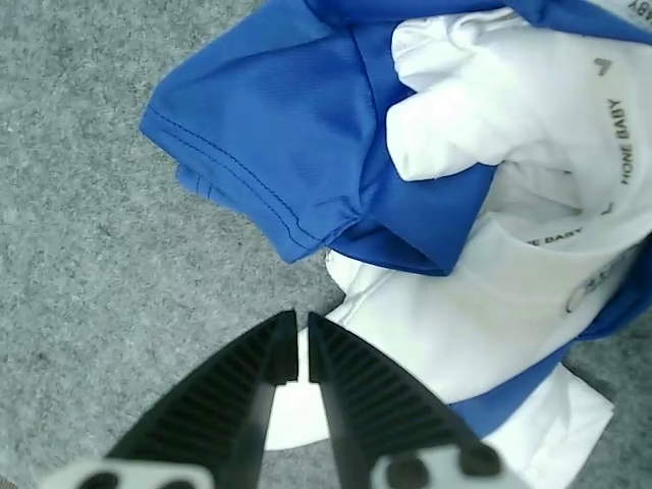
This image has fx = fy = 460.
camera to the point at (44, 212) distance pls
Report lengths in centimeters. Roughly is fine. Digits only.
25
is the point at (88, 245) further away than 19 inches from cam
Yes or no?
No.
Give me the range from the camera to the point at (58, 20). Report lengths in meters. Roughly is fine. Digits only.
0.24
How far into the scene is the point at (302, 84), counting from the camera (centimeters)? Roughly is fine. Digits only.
19
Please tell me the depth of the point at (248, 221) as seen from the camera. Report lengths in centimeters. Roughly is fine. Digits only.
24
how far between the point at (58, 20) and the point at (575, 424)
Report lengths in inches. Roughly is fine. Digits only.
13
